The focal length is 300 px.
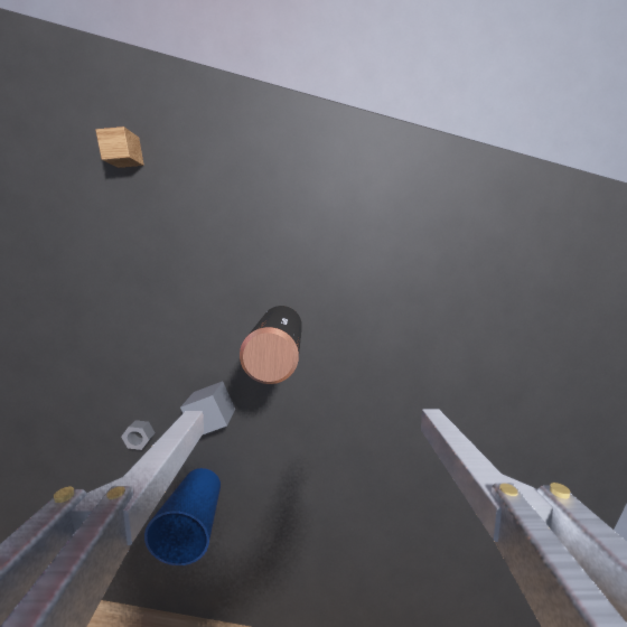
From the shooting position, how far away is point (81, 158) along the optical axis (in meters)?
0.361

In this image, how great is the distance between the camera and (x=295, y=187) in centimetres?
37.0

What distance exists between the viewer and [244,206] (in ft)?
1.225

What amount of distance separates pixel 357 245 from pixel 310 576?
19.91 inches

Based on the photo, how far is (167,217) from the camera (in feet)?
1.228

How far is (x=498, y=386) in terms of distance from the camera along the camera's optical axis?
0.420 m

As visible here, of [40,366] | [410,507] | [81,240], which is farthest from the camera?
[410,507]

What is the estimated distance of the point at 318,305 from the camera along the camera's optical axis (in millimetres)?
396

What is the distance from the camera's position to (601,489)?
17.79 inches

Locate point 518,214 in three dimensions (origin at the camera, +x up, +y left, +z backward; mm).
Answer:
(124, -257, -379)

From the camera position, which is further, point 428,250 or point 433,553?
point 433,553

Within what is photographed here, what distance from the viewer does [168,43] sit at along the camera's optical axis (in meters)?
1.101

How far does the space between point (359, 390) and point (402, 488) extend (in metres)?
0.169

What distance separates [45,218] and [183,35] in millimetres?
1155

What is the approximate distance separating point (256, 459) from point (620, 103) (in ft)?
5.782

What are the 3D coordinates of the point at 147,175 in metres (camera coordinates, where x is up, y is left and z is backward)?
(0.166, 0.200, -0.365)

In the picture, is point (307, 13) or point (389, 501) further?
point (307, 13)
